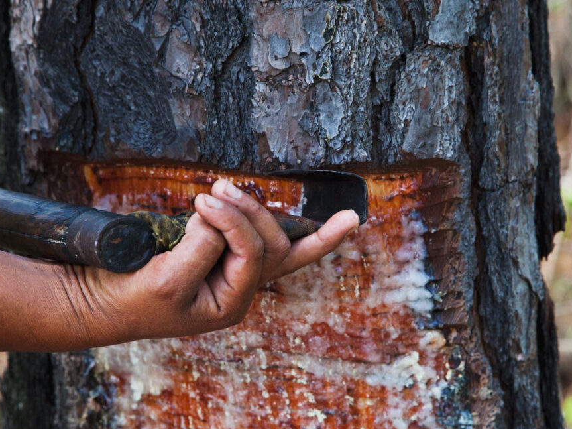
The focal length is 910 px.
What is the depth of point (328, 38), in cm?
52.1
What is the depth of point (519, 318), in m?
0.583
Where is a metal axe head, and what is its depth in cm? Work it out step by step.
Position in the image: (329, 193)
Opposite edges: (266, 173), (367, 203)
Apparent size = √((367 - 266)² + (203 - 173)²) = 105 px
Real size ≈ 6.3 cm
Depth = focal length × real size / apparent size = 910 × 6.3 / 105 = 54.6 cm
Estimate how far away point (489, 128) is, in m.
0.546
